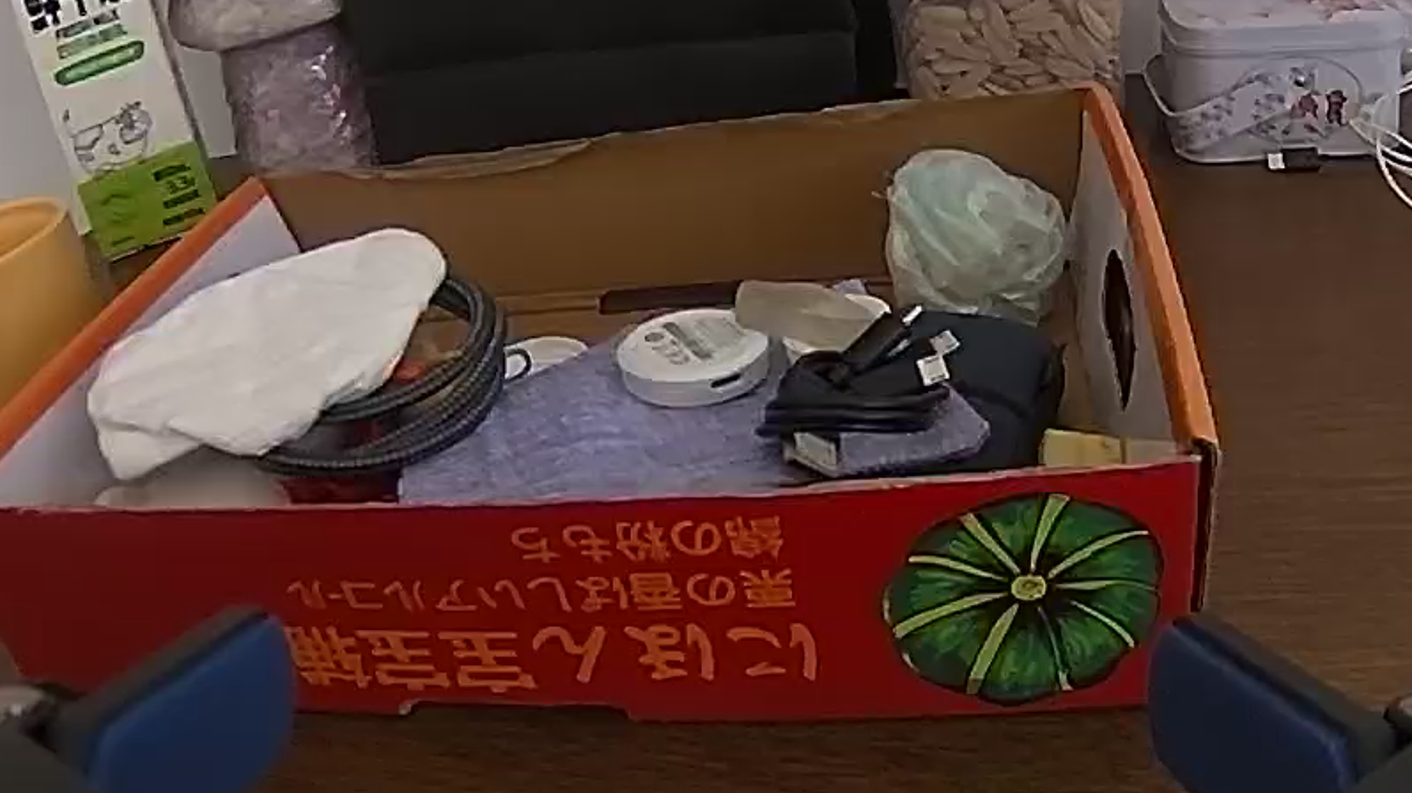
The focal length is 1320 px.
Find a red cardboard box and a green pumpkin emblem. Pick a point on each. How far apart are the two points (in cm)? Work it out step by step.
Red cardboard box: pixel (544, 627), depth ≈ 29.4 cm
Green pumpkin emblem: pixel (1019, 599), depth ≈ 27.0 cm
Difference across the image ≈ 10.4 cm
Depth difference = 29.4 − 27.0 = 2.4 cm
Total distance = √(difference across the image² + depth difference²) = √(10.4² + 2.4²) = 10.7 cm
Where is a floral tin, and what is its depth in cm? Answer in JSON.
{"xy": [1274, 80], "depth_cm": 52.1}
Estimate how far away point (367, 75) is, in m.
0.660
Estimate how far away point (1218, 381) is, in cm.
40.1
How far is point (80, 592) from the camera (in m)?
0.317
